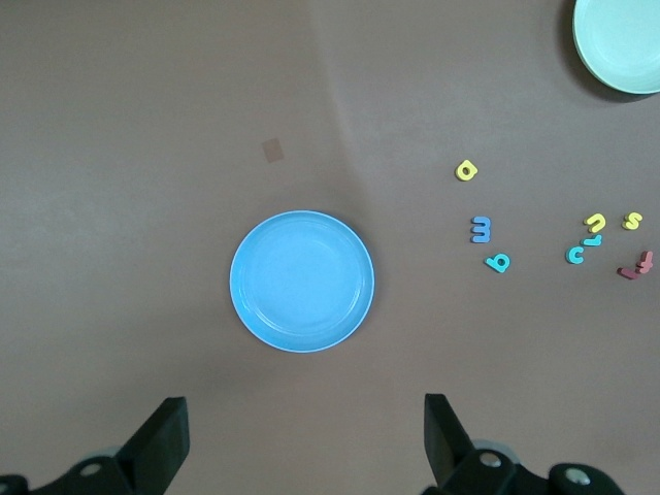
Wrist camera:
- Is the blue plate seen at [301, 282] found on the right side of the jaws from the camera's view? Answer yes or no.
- no
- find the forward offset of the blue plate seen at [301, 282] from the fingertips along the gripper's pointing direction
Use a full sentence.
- Depth-wise, along the approach, the blue plate seen at [301, 282] lies in front of the fingers by 40.4 centimeters.
